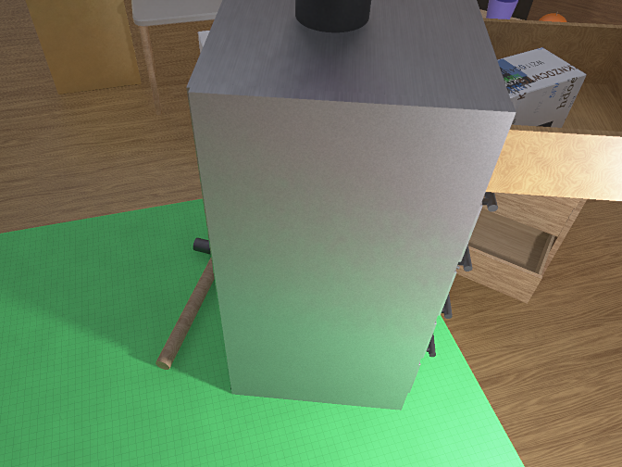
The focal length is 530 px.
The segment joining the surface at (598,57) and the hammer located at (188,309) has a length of 0.71 m.
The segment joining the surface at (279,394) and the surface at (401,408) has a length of 0.19 m.
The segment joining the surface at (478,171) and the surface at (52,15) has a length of 2.40 m.
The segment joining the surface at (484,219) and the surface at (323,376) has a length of 1.24 m.
